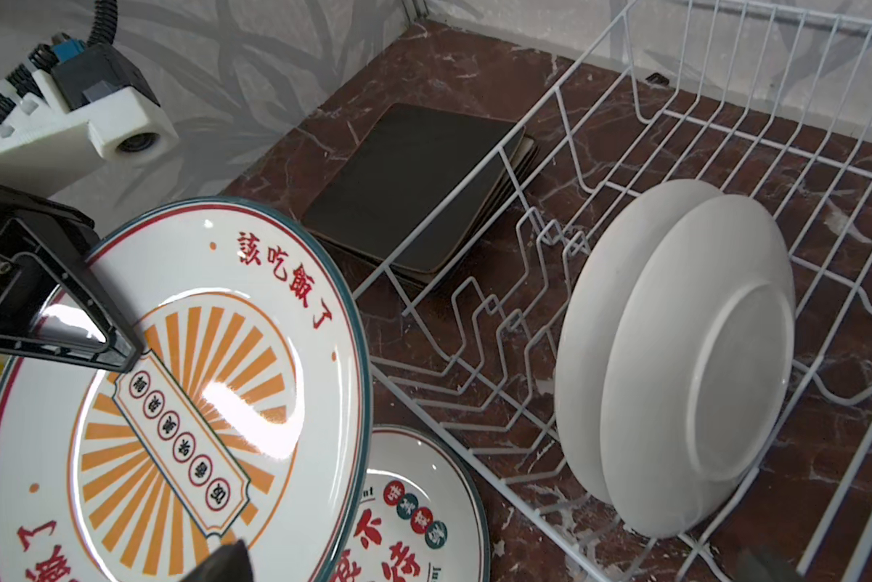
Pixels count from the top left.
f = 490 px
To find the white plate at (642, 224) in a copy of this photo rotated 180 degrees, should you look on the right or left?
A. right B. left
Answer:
B.
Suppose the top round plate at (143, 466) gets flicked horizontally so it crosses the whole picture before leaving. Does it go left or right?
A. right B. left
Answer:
A.
